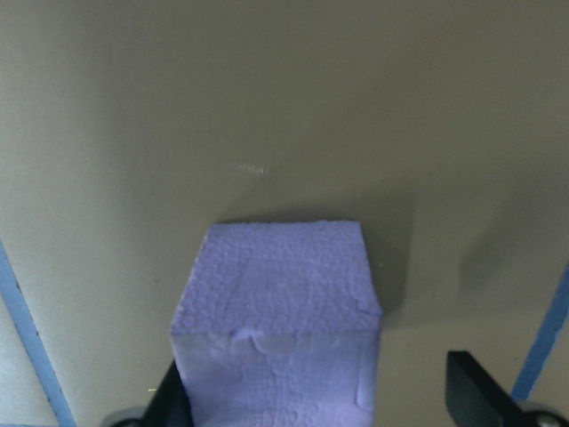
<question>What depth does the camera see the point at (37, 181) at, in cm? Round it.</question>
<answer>~16 centimeters.</answer>
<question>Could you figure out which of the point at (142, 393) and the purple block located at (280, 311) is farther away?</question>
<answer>The point at (142, 393).</answer>
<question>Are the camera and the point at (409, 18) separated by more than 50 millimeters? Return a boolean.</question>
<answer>True</answer>
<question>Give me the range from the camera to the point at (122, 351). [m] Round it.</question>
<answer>~0.20 meters.</answer>
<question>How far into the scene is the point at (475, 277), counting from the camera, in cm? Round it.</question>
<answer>~17 centimeters.</answer>
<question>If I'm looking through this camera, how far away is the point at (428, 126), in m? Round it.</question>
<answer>~0.14 meters.</answer>
